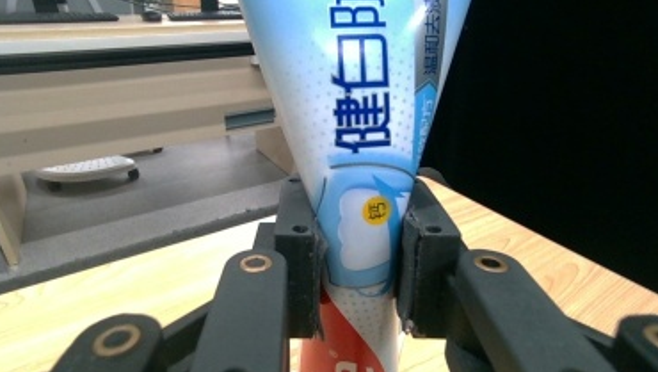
Operator: How far from the spot at column 8, row 171 is the tube at column 361, row 129? In millimeters, please.
Robot: ~1528 mm
Operator: How far does the tube at column 361, row 129 lie from the point of view of this shot? In millimeters, please.
Robot: ~80 mm
Operator: what is distance of the spot at column 207, row 72 to the camera
In millimeters, please.
Robot: ~1409 mm
Operator: What distance is the spot at column 409, row 120 from the camera at? In millimeters, please.
Robot: ~82 mm
Operator: So how far away from us is the spot at column 633, row 80 in this picture? In millimeters, please.
Robot: ~691 mm
Operator: Quick one: depth of the spot at column 388, row 166? In millimeters, please.
Robot: ~83 mm
Operator: Range to the spot at column 424, row 371? In millimeters, please.
Robot: ~289 mm
Operator: Camera-to-spot at column 8, row 171 range? In millimeters, please.
Robot: ~1193 mm
